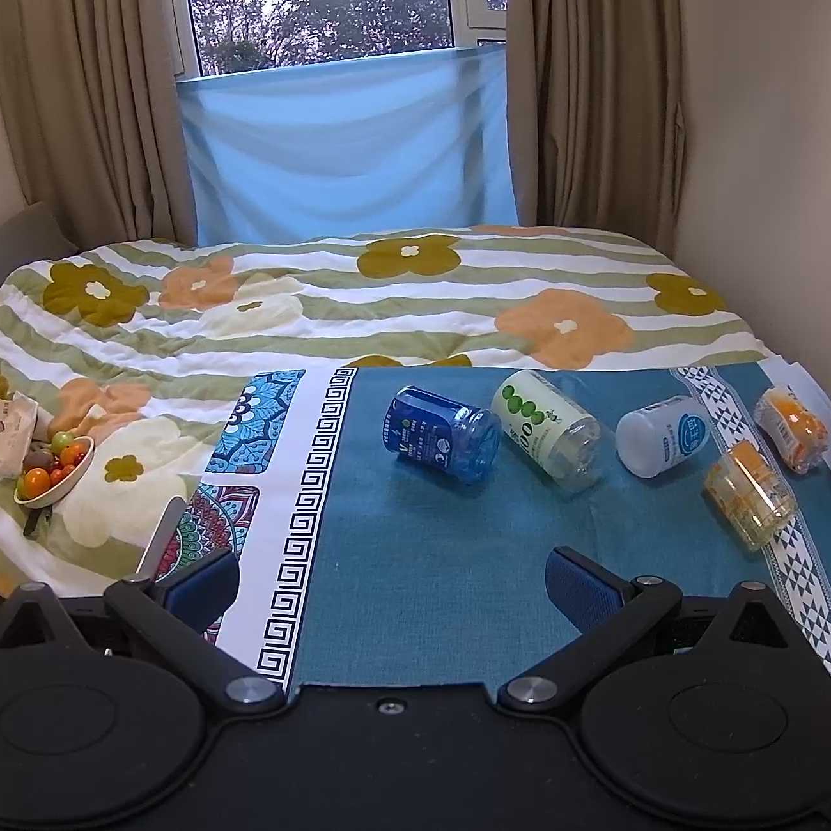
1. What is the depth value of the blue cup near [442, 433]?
about 15.0 in
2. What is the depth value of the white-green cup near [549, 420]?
about 14.7 in
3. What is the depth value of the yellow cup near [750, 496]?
about 11.9 in
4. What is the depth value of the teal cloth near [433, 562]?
about 14.1 in
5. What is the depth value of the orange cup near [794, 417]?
about 14.0 in
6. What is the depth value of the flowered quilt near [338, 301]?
about 40.7 in
